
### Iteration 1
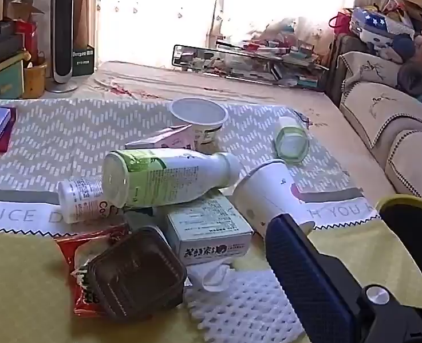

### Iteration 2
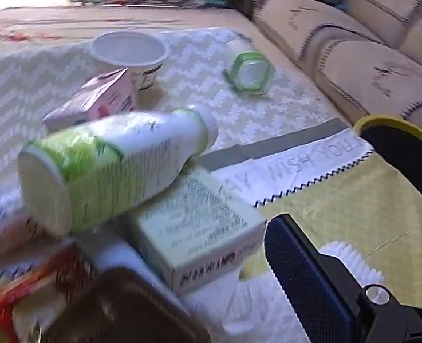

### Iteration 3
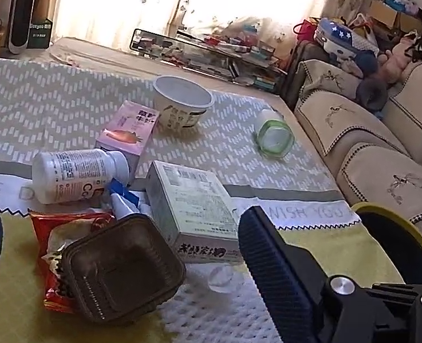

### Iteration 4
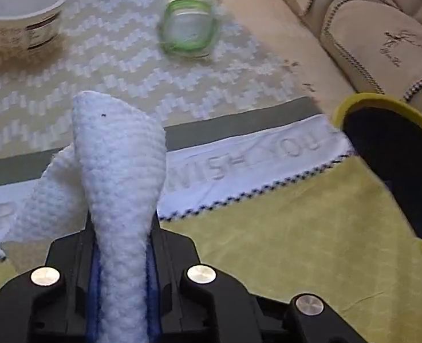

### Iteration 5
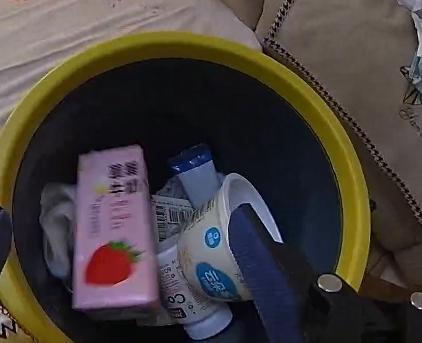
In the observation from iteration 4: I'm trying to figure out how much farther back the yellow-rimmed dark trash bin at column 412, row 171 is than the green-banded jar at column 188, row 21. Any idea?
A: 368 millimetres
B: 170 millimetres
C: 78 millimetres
B
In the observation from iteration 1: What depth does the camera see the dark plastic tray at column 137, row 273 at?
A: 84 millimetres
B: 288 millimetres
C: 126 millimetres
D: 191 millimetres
B
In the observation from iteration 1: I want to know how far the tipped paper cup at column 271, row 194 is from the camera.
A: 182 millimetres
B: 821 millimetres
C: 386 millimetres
C
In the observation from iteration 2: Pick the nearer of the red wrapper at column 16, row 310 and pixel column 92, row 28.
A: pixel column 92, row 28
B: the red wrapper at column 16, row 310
B
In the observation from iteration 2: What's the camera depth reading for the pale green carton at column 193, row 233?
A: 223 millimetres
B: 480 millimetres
A
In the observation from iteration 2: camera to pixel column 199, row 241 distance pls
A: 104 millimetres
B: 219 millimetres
B
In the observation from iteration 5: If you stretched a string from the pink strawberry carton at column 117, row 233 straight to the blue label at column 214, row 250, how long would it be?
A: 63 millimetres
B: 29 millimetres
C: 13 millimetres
A
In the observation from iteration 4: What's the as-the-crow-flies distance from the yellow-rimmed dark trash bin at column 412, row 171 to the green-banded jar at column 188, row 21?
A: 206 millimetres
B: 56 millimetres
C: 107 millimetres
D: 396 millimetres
D
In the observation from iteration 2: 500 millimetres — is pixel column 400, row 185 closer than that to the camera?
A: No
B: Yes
B
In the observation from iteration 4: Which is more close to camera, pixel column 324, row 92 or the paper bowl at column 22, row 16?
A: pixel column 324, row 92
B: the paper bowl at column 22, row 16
B
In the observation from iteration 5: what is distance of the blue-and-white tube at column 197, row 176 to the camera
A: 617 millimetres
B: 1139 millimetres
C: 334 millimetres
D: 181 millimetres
C
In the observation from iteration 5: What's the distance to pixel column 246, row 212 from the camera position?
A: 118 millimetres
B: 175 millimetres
A
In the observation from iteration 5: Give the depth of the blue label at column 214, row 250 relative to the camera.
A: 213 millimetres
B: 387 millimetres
A
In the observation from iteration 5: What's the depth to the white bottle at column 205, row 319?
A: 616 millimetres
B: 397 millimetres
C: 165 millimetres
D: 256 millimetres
D
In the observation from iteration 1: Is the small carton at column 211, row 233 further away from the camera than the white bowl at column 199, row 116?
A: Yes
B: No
B
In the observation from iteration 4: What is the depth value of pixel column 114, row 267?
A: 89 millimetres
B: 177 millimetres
A
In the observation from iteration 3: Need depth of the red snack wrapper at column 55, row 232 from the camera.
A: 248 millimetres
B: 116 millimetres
A
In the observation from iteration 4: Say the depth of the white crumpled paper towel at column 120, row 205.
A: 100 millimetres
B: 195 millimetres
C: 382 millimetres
A
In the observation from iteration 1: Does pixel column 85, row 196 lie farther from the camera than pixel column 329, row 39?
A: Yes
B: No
B
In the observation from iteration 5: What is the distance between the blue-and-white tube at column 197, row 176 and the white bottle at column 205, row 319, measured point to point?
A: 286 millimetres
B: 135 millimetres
B
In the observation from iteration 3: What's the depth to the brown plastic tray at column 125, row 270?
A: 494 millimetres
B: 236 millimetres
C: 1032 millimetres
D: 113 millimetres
B
